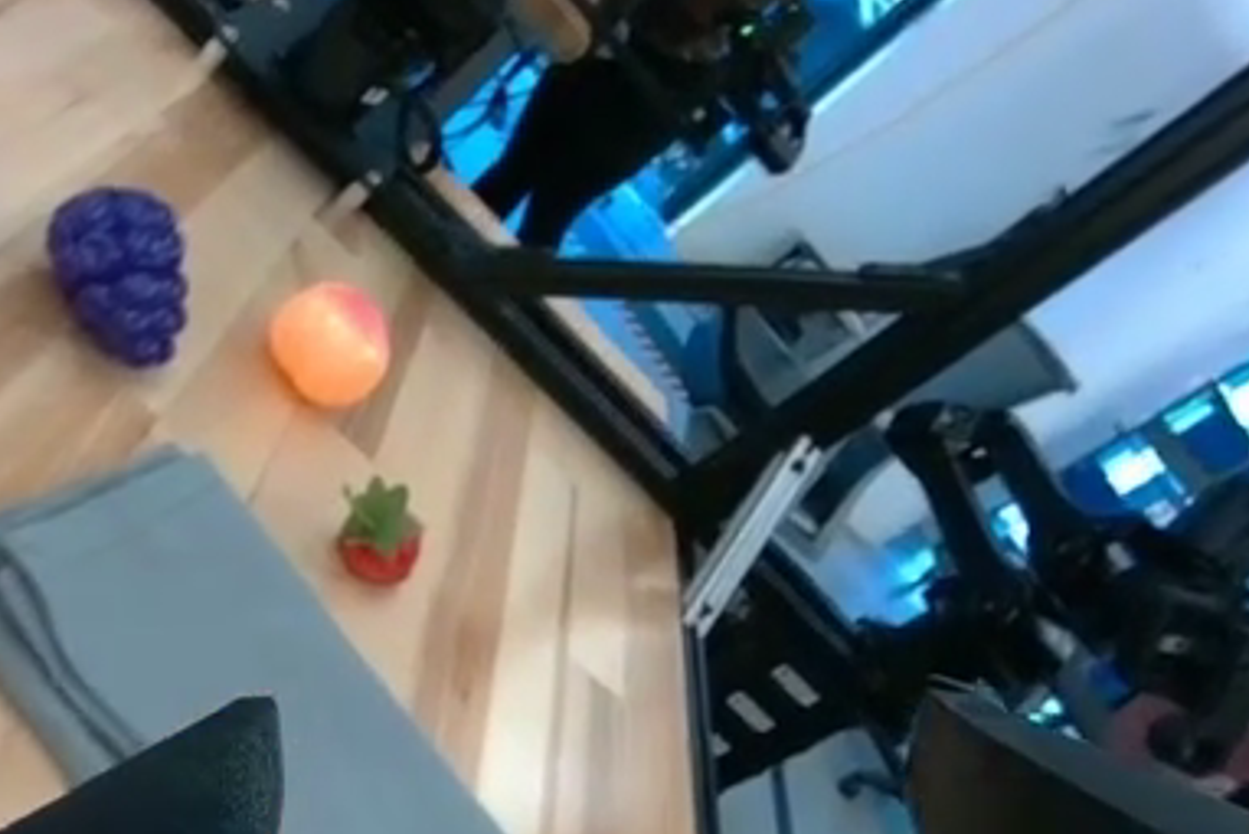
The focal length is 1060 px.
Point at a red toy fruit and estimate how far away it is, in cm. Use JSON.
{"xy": [384, 531], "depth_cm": 41.5}
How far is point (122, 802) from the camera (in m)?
0.08
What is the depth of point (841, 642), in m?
0.82
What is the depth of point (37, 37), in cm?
47.5
